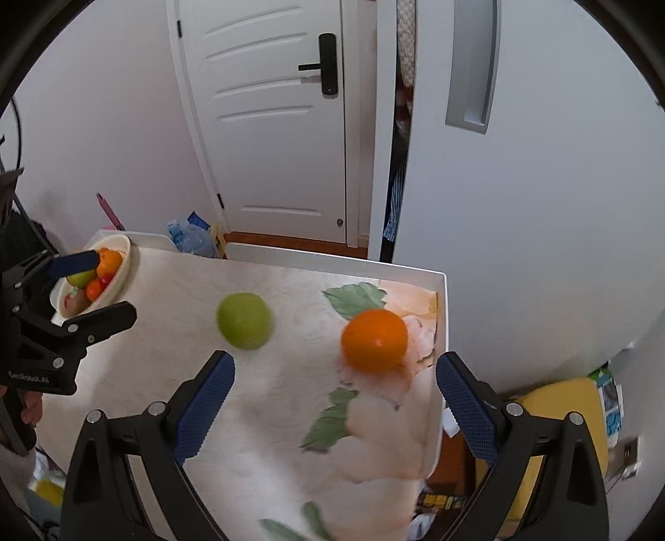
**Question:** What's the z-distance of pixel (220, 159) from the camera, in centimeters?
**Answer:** 112.0 cm

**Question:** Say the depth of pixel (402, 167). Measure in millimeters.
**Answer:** 253 mm

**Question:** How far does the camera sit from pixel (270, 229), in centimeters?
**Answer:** 146.0 cm

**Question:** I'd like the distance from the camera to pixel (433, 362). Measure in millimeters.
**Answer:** 225 mm

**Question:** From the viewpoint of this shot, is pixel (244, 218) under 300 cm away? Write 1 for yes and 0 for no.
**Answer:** 1

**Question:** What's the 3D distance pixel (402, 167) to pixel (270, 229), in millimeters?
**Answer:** 1303 mm

